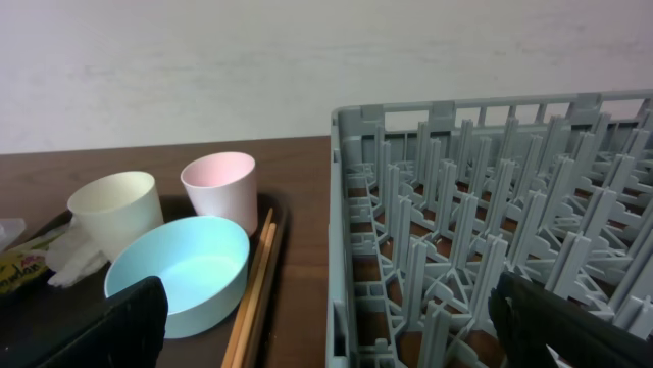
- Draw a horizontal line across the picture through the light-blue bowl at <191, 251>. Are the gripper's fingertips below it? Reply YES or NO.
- YES.
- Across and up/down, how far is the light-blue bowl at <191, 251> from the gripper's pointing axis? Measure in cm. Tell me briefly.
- Move 13.5cm left and 13.2cm down.
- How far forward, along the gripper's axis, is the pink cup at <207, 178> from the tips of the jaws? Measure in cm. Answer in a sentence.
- Only counting the approach direction, the pink cup at <207, 178> is forward of the fingertip plane by 26.5cm.
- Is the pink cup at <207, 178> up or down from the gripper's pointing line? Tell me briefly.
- Shift down.
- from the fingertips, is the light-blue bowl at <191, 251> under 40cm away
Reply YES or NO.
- YES.
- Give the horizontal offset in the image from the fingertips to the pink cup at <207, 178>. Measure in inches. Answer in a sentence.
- In the left-right direction, the pink cup at <207, 178> is displaced from the claw by 5.2in left.
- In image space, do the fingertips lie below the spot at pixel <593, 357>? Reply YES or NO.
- NO.
